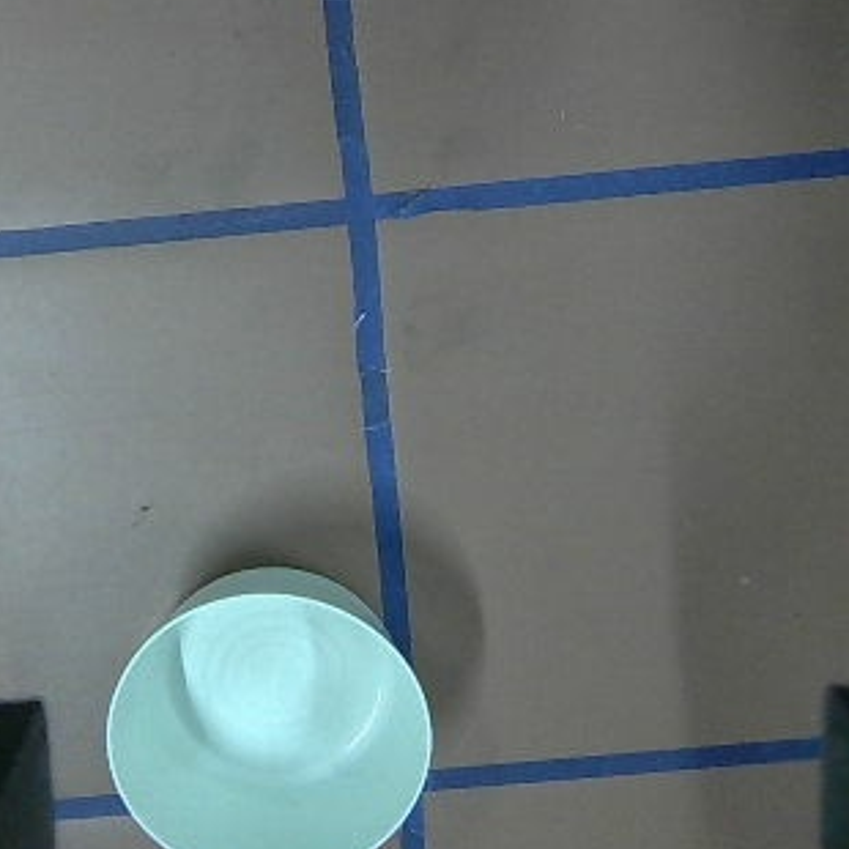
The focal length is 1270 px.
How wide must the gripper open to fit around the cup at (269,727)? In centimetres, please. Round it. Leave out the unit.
11

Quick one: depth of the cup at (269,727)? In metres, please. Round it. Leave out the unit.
0.51

